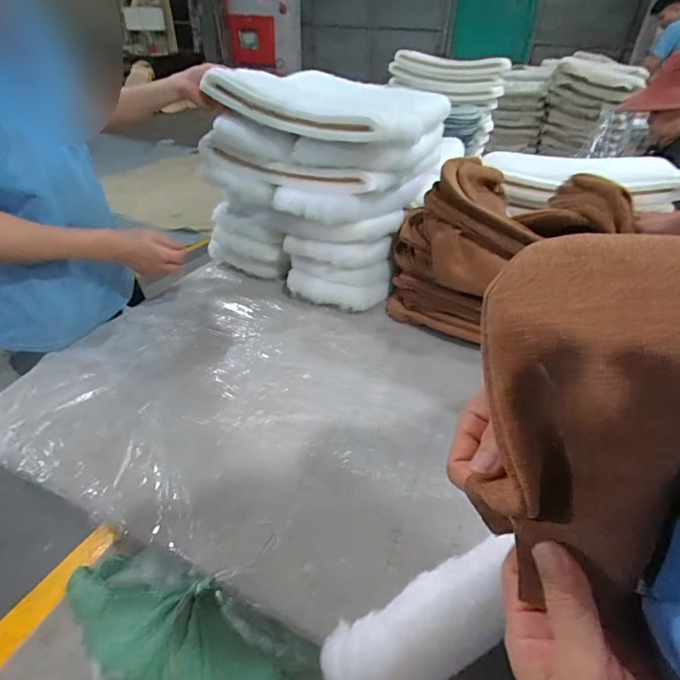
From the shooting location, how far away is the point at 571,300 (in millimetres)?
244

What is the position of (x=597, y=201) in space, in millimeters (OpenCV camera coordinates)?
(438, -235, 730)

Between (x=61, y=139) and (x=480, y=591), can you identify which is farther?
(x=61, y=139)

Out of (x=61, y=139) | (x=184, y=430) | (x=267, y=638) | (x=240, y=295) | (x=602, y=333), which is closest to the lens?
(x=602, y=333)

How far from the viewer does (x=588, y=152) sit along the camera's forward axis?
2.330 m

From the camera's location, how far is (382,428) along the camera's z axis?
2.390 feet

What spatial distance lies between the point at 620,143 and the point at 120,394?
267.8cm

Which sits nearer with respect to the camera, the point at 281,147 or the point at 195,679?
the point at 195,679

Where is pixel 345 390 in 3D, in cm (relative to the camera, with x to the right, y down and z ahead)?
(1.0, 9.4, 80.4)

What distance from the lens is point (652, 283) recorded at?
0.241 metres

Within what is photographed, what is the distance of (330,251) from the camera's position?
0.946 metres

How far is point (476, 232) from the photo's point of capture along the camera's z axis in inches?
32.51

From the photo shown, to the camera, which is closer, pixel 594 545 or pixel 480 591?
pixel 594 545

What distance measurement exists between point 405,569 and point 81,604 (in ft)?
1.525

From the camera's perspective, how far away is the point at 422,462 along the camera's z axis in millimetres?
669

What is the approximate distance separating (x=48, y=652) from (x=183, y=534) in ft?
3.109

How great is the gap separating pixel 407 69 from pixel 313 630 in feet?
6.473

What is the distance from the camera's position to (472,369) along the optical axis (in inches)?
33.68

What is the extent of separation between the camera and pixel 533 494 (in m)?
0.232

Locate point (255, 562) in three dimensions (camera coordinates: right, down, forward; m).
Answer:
(-0.107, 0.281, 0.544)

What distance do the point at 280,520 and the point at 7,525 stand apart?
1.284m

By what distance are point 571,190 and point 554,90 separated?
1.914m

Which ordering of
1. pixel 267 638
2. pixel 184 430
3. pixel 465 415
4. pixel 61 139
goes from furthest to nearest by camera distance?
pixel 61 139
pixel 184 430
pixel 267 638
pixel 465 415
